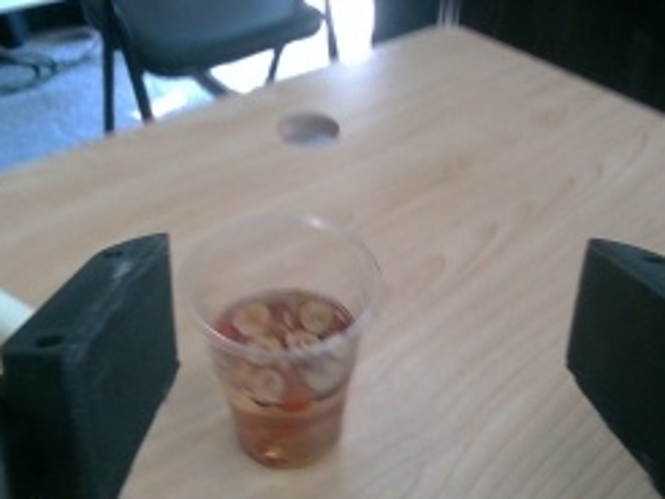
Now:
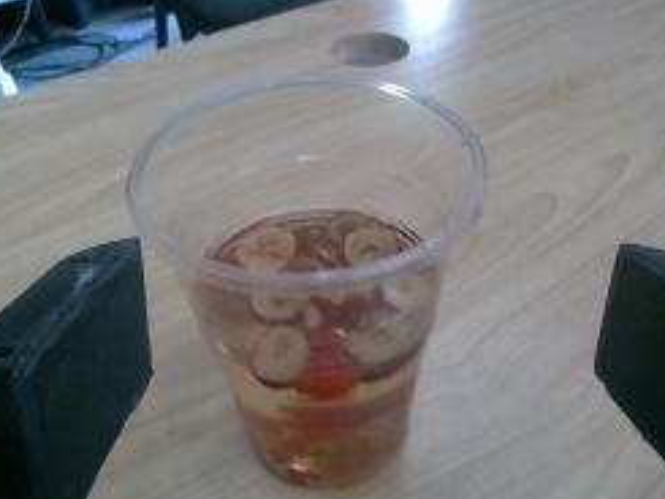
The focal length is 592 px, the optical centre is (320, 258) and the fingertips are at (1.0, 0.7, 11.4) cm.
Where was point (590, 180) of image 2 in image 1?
[469, 245]
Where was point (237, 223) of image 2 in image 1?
[232, 300]
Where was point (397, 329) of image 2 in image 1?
[335, 369]
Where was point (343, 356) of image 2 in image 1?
[303, 386]
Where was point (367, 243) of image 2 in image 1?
[315, 314]
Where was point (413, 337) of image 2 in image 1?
[343, 373]
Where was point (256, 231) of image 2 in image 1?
[244, 307]
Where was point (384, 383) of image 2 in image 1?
[327, 401]
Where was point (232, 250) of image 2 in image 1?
[230, 320]
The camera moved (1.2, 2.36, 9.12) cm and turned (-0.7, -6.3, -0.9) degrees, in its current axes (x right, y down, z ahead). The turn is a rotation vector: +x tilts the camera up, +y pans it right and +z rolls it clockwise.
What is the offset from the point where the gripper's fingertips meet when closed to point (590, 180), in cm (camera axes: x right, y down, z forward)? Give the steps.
Match in image 1: (469, 245)
Lens distortion: small
With the camera's turn undone = (469, 245) rotated by (0.7, 6.3, 0.9) degrees = (541, 240)
Parallax in y = 240 - 180 = 60 px
Pixels from centre = 240 - 258 = -18 px
Depth = (focal length * move down - pixels from centre * move ahead) / parallax = (592 * 2.36 - (-18) * 9.12) / 60 = (1397.12 - (-164.16)) / 60 = 1561.28 / 60 = 26.0 cm
Right of the camera = (x - centre x) * depth / focal length = (590 - 320) * 26.0 / 592 = 11.9 cm
Down from the camera = (y - centre y) * depth / focal length = (180 - 258) * 26.0 / 592 = -3.4 cm
Offset = (right, down, depth) - fingertips = (11.9, -3.4, 26.0) - (1.0, 0.7, 11.4) = (10.9, -4.1, 14.6) cm
Between the fingers? no
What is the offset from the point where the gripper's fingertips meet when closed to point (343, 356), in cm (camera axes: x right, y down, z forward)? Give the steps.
Match in image 1: (303, 386)
Lens distortion: small
With the camera's turn undone = (303, 386) rotated by (0.7, 6.3, 0.9) degrees = (366, 379)
Parallax in x = 366 - 343 = 23 px
Pixels from centre = 366 - 320 = 46 px
Depth = (focal length * move right - pixels from centre * move ahead) / parallax = (592 * 1.2 - 46 * 9.12) / 23 = (710.4 - 419.52) / 23 = 290.88 / 23 = 12.6 cm
Right of the camera = (x - centre x) * depth / focal length = (343 - 320) * 12.6 / 592 = 0.5 cm
Down from the camera = (y - centre y) * depth / focal length = (356 - 258) * 12.6 / 592 = 2.1 cm
Offset = (right, down, depth) - fingertips = (0.5, 2.1, 12.6) - (1.0, 0.7, 11.4) = (-0.5, 1.4, 1.2) cm
Between the fingers? maybe
